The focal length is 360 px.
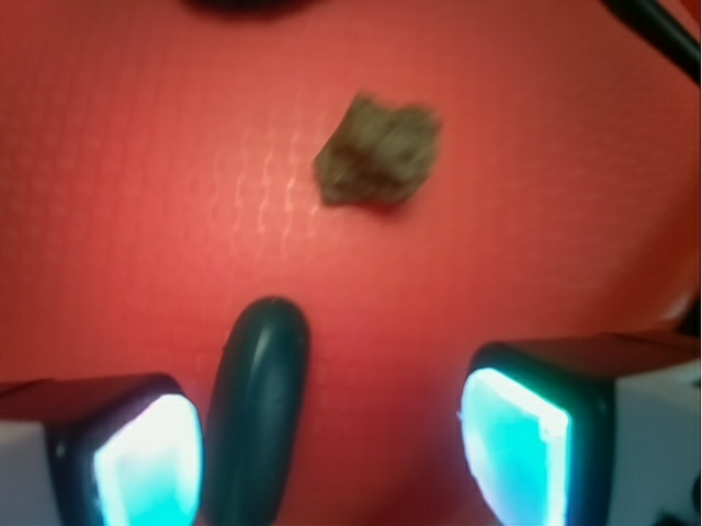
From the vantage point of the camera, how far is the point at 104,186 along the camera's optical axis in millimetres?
121

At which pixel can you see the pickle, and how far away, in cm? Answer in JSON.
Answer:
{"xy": [259, 411], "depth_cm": 9.7}

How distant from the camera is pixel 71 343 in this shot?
0.117m

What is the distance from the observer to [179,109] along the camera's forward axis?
0.124 meters

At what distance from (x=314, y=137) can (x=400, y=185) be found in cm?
4.1

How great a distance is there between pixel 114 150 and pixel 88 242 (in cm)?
3.3

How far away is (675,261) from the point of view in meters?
0.128

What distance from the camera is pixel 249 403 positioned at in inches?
3.81

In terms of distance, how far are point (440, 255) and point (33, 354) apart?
0.144 metres

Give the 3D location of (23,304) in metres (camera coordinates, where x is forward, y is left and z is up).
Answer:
(0.117, 0.107, -0.012)

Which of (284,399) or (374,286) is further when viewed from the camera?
(374,286)

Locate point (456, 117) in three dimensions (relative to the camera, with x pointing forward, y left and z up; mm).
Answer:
(127, -44, 54)

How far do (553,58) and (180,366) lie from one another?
0.579ft

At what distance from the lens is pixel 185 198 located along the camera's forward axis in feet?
0.400

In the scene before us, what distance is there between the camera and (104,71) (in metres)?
0.124

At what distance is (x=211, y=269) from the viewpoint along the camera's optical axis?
12.0 centimetres

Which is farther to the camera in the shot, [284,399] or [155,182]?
[155,182]
